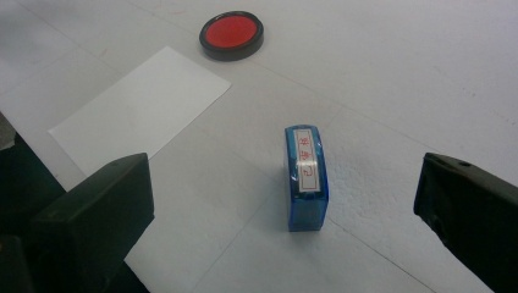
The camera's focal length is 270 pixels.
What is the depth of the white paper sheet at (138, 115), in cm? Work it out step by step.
Physical size ≈ 14.7 cm
Edge pixels: (75, 161), (205, 68)
Size in the image = √((205 − 75)² + (161 − 68)²) = 160 px
Depth = focal length × physical size / size in the image = 270 × 14.7 / 160 = 24.8 cm
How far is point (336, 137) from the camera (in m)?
0.213
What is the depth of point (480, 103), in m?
0.216
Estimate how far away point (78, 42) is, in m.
0.324
